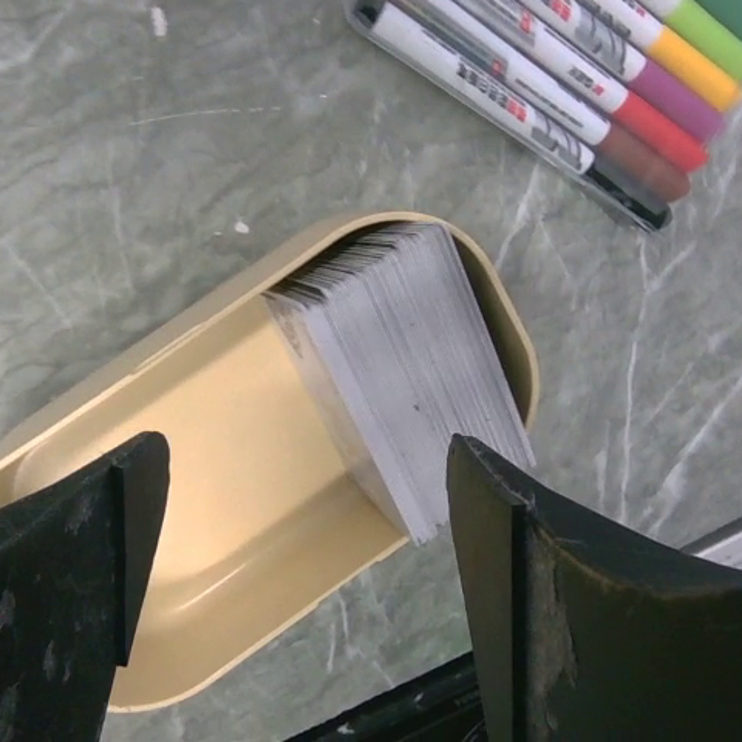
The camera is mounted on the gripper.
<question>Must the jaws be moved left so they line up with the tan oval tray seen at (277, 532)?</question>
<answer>yep</answer>
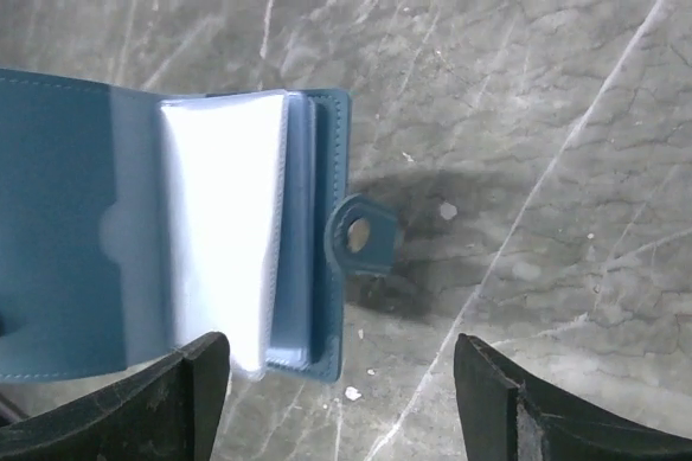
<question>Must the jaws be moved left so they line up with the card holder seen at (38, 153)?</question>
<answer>yep</answer>
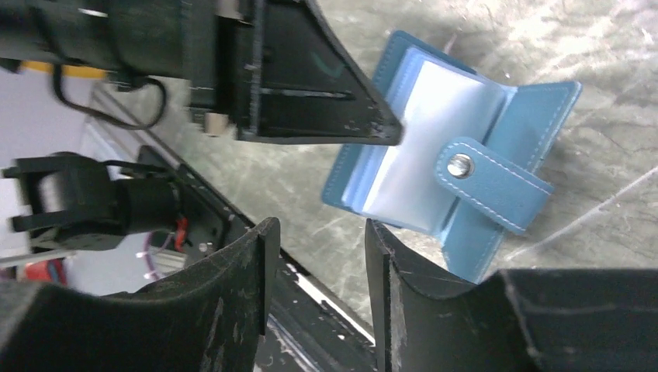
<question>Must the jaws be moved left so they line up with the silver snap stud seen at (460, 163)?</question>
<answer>nope</answer>
